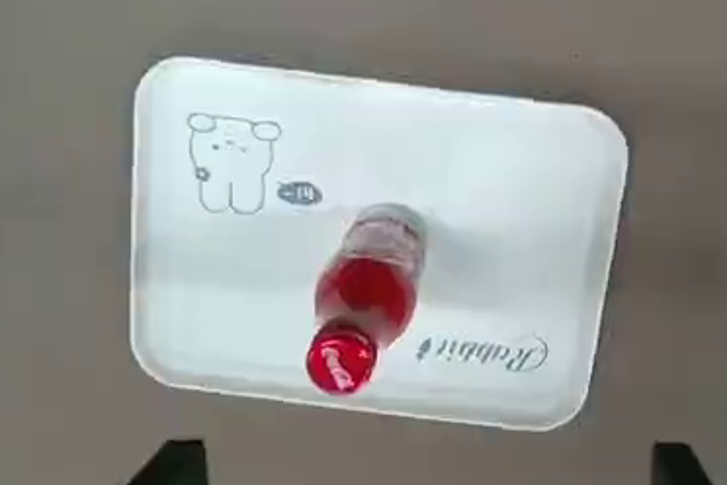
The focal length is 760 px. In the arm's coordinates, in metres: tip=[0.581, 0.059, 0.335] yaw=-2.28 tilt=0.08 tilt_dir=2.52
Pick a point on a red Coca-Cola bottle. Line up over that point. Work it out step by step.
Red Coca-Cola bottle: at (368, 284)
Going straight down, the gripper lands at: (466, 180)
Gap right in the picture ≈ -0.044 m
Gap up in the picture ≈ -0.027 m
Picture right, in the arm's axes = (cos(yaw), sin(yaw)) = (cos(-2.28), sin(-2.28)) = (-0.651, -0.759)
Picture up, in the arm's axes = (-sin(yaw), cos(yaw)) = (0.759, -0.651)
Move = gap right × picture right + gap up × picture up = -0.044 × (-0.651, -0.759) + (-0.027) × (0.759, -0.651) = (0.008, 0.051) m
Target = tip + move = (0.581, 0.059) + (0.008, 0.051) = (0.589, 0.110) m
Distance to move = √(0.008² + 0.051²) = 0.052 m
Already lined up (within 0.02 m)? 0.052 ≥ 0.02, so no
